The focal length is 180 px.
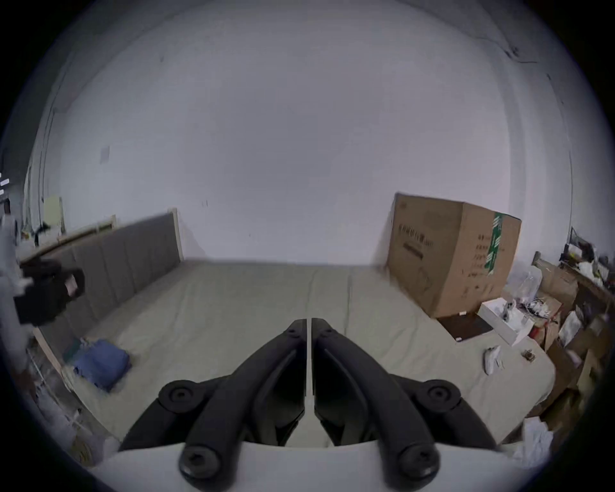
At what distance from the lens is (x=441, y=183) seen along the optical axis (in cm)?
101.4

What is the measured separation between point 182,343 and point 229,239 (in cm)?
79.4

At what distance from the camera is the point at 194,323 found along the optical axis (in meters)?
0.564

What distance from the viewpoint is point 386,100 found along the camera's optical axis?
2.782 feet

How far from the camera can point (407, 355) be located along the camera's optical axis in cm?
45.7

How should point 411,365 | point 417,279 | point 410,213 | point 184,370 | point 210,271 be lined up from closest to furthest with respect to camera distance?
1. point 184,370
2. point 411,365
3. point 417,279
4. point 410,213
5. point 210,271

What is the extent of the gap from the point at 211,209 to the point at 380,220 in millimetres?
1114

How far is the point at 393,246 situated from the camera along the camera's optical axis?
1107mm

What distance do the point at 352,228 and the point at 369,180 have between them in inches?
12.73

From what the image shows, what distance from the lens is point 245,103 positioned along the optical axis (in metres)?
0.871

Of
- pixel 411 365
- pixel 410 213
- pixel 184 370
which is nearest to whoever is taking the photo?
pixel 184 370

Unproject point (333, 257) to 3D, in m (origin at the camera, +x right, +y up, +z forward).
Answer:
(0.172, -0.072, 1.188)

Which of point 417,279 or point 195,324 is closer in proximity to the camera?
point 195,324

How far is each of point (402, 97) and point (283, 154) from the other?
2.951 ft

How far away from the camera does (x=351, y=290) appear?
0.865m

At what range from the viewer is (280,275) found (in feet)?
3.292

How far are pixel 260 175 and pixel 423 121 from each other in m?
1.167

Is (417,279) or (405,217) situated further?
(405,217)

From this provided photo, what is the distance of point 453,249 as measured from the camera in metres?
0.543

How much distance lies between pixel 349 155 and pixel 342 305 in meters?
0.838

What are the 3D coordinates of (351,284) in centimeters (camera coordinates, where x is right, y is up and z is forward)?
(23.4, -20.1, 92.9)

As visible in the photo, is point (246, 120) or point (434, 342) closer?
point (434, 342)

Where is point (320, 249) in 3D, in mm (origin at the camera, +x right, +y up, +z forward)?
(82, -21, 1172)
